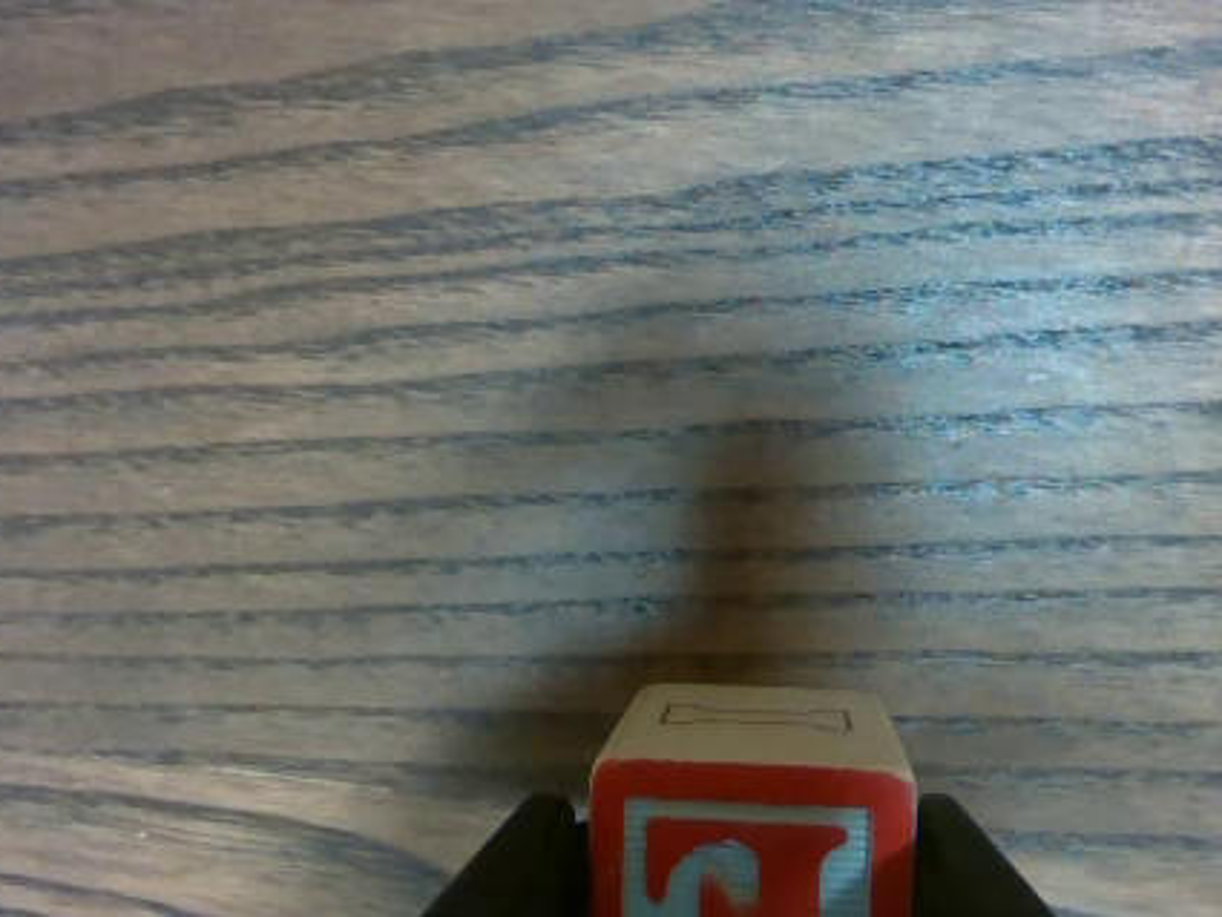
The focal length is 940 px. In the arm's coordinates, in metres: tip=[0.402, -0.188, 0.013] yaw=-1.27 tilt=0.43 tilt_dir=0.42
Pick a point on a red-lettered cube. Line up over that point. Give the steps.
Red-lettered cube: pixel (751, 860)
Where the gripper would land: (709, 850)
Error right in the picture: about 0.005 m
Error up in the picture: about 0.006 m
Picture right, in the arm's axes = (cos(yaw), sin(yaw)) = (cos(-1.27), sin(-1.27)) = (0.296, -0.955)
Picture up, in the arm's axes = (-sin(yaw), cos(yaw)) = (0.955, 0.296)
Move = error right * picture right + error up * picture up = 0.005 * (0.296, -0.955) + 0.006 * (0.955, 0.296) = (0.007, -0.003) m
Target = tip + move = (0.402, -0.188) + (0.007, -0.003) = (0.409, -0.191) m
Length of the move = sqrt(0.007^2 + (-0.003)^2) = 0.008 m
Lined up before moving (within 0.02 m)? 0.008 < 0.02, so yes
